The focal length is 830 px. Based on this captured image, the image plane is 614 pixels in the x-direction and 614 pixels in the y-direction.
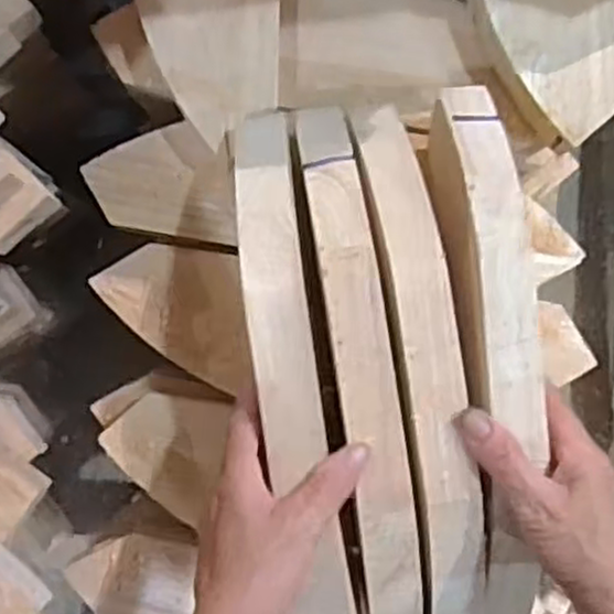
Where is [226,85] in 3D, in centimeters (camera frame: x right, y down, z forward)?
(-5.1, -14.1, 52.2)

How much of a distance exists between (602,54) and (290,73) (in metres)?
0.200

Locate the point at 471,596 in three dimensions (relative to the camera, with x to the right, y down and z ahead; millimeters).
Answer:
(93, 164, 480)

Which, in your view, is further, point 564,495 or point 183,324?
point 183,324

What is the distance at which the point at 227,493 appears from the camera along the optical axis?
0.432 meters

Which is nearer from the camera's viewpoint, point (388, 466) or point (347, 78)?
point (388, 466)

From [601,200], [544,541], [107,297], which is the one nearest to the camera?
[544,541]

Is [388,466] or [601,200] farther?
[601,200]

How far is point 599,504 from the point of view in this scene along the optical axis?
16.98 inches

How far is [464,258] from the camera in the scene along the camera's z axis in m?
0.467

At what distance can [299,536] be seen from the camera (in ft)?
1.387

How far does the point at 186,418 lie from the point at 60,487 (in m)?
0.433

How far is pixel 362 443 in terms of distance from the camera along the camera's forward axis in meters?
0.451

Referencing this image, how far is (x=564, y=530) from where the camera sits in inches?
16.82

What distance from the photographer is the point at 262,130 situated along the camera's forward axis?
0.506 metres

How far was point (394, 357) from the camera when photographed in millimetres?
458

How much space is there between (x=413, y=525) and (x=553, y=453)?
8.6 cm

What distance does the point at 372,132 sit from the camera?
0.504 metres

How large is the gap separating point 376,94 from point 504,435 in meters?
0.242

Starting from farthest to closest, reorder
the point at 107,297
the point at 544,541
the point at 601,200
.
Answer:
the point at 601,200 → the point at 107,297 → the point at 544,541

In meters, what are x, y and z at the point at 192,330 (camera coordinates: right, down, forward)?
(-0.076, 0.015, 0.544)

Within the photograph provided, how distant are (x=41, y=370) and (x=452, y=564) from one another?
0.586 meters

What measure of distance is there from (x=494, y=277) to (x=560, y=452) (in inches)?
3.96
